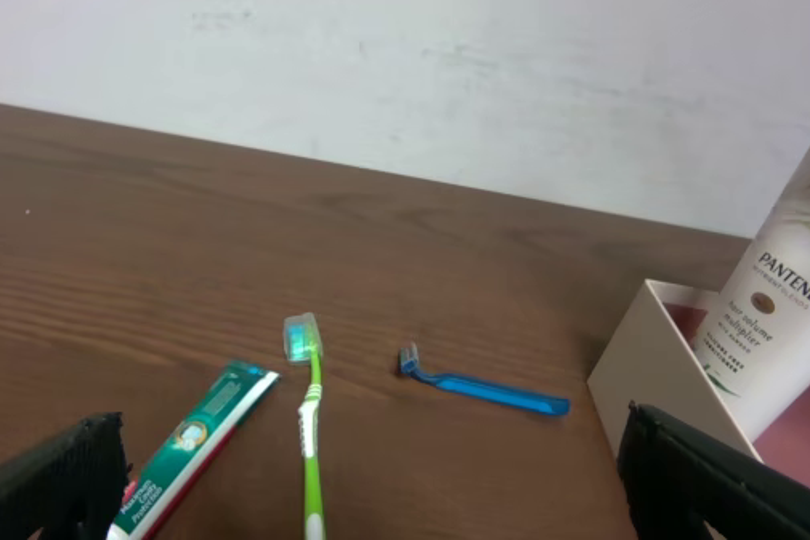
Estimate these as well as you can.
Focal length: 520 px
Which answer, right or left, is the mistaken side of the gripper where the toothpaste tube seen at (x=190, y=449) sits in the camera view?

right

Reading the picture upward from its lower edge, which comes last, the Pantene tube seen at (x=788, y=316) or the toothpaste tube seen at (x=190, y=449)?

the Pantene tube

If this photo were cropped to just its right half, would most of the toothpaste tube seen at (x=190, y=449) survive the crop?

no

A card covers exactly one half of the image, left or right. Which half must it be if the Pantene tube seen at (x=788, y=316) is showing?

left

